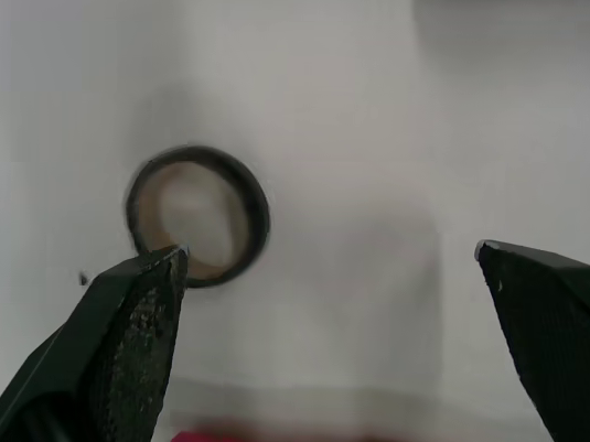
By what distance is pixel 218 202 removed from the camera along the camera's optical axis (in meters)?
0.12

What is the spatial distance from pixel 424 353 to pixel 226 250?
0.06m

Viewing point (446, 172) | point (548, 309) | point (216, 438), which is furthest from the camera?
point (216, 438)

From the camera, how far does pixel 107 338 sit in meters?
0.06

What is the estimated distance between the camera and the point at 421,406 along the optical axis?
119 mm

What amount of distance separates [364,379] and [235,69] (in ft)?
0.30

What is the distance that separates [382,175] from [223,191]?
0.139 feet

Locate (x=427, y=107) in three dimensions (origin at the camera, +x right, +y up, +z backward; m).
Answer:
(0.032, 0.027, -0.103)

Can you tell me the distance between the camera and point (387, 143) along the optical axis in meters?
0.11

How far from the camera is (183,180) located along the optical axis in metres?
0.12

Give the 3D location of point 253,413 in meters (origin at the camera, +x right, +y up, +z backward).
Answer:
(-0.012, -0.058, -0.130)

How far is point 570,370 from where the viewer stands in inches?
2.75

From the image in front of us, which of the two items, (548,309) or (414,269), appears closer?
(548,309)

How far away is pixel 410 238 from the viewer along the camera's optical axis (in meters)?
0.11

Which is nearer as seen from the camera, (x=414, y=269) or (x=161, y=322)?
(x=161, y=322)

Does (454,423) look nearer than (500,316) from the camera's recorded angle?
No

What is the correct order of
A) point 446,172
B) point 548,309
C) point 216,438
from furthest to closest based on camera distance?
point 216,438
point 446,172
point 548,309

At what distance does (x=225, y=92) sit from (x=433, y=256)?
68 millimetres

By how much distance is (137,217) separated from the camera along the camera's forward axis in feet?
0.41

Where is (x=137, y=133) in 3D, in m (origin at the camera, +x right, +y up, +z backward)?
(-0.044, 0.024, -0.119)

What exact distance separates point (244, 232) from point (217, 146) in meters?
0.02

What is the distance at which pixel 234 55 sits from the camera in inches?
4.35

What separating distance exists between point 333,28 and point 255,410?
109 mm
